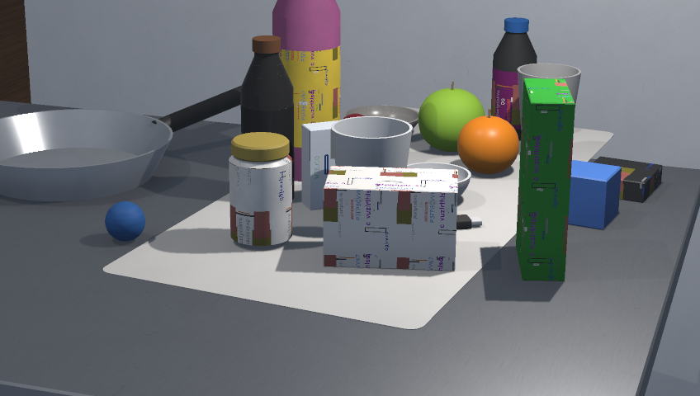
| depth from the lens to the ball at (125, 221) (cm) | 138 |
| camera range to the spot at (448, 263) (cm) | 133 |
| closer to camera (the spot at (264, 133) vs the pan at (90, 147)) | spot at (264, 133) |
